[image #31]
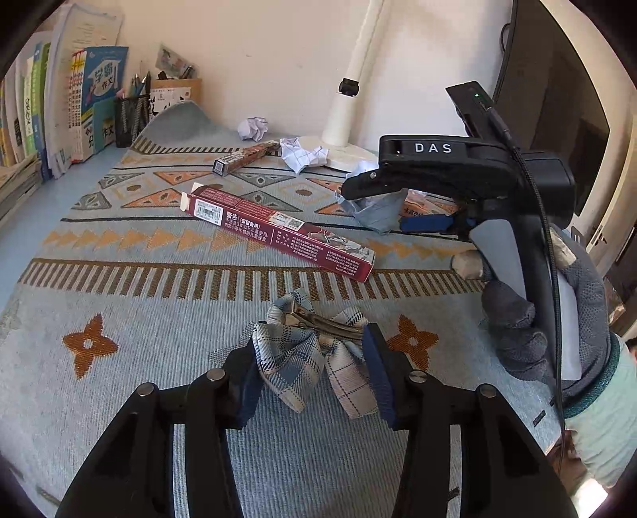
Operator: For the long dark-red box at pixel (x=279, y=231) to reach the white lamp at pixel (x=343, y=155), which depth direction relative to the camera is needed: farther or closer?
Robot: farther
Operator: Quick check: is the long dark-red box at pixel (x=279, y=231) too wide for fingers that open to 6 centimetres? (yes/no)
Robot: No
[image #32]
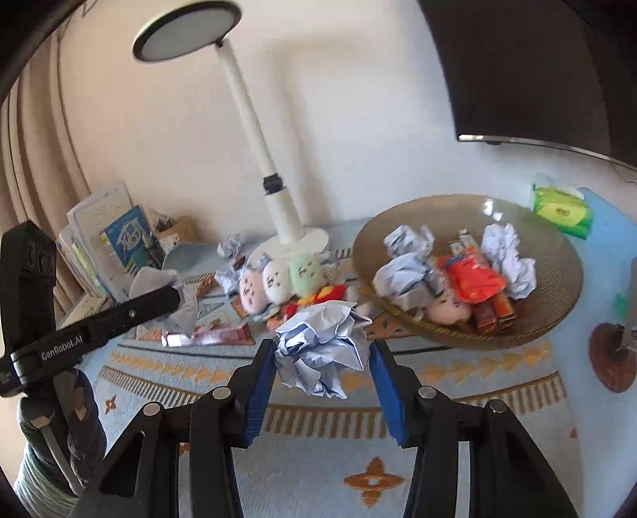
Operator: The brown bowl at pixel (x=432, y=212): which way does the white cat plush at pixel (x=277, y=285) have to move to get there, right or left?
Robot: right
